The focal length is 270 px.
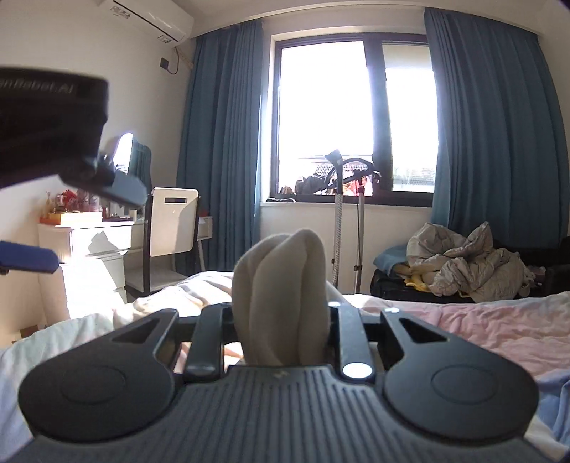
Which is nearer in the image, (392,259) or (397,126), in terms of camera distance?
(392,259)

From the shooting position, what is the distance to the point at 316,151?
192.9cm

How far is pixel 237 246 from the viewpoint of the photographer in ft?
6.04

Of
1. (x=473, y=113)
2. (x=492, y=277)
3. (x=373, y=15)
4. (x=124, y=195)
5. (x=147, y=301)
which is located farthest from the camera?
(x=373, y=15)

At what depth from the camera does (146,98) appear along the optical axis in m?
1.53

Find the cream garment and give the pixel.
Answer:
(281,284)

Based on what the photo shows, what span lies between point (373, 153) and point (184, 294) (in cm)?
162.2

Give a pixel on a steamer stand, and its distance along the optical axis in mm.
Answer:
(359, 231), 1296 mm

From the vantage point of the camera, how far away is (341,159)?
133.4 cm

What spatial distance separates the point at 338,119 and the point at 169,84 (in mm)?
1333

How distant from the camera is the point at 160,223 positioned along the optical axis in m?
1.20

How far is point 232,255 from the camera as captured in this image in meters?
1.86

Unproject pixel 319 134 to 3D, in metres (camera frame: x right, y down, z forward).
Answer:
(0.298, -0.713, 1.905)

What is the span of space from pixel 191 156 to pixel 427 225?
67.18 inches

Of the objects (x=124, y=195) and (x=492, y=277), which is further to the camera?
(x=492, y=277)

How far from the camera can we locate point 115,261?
1047mm

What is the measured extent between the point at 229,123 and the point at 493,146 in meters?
1.85

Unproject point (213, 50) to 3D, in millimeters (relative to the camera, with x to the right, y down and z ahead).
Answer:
(-562, -1519, 1846)

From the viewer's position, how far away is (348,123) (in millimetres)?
1811
